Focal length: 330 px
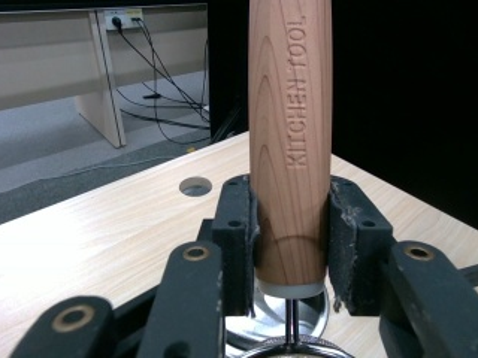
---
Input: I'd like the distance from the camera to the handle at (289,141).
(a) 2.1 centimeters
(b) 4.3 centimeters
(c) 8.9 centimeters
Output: c
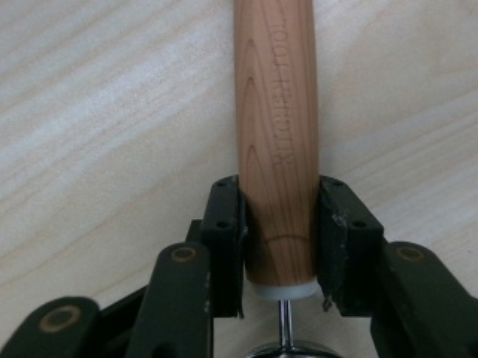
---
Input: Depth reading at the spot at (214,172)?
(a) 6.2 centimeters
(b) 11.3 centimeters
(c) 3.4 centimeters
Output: b
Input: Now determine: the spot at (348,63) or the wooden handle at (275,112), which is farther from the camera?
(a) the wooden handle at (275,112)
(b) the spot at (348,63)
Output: b
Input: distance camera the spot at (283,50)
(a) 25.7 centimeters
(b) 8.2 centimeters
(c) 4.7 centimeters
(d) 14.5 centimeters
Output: b
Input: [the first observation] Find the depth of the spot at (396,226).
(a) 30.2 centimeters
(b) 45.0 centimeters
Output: b
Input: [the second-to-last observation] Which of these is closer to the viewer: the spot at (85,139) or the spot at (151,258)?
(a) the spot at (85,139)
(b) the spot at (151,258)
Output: b
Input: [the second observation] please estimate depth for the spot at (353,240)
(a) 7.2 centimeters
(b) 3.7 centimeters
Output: a
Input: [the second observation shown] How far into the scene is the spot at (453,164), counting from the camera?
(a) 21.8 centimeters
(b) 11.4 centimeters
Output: b
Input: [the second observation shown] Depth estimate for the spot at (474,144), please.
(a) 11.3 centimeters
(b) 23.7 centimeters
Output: a
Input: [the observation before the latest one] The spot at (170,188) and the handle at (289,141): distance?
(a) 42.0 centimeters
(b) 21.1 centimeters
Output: a
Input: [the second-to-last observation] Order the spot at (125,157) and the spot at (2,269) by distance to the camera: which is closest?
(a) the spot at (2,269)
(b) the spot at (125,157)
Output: a
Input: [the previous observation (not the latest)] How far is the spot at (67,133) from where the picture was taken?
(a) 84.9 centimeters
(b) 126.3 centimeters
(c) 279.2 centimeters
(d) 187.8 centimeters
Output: d
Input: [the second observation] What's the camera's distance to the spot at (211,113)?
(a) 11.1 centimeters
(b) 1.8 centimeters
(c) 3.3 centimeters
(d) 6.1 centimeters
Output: a
